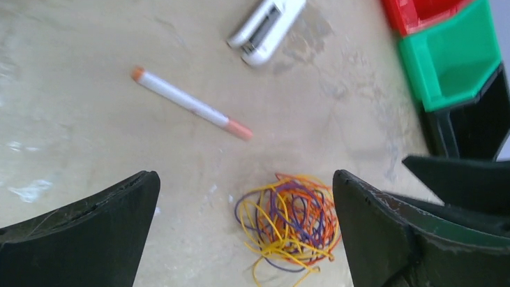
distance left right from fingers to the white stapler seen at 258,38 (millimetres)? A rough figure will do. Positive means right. +7
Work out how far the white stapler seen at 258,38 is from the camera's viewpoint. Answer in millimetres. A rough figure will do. 292
